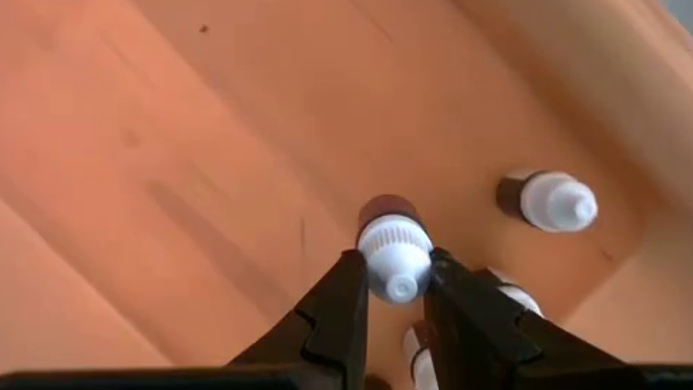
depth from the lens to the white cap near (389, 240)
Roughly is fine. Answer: about 4 in
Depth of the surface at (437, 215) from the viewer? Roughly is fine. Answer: about 7 in
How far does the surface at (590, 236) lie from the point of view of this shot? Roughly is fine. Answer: about 7 in
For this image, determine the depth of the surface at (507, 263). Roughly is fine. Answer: about 7 in
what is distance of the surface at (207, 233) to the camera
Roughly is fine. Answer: about 7 in
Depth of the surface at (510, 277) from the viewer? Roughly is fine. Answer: about 7 in
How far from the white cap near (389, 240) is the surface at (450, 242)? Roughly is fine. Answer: about 3 in
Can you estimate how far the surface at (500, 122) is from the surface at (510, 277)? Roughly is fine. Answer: about 2 in
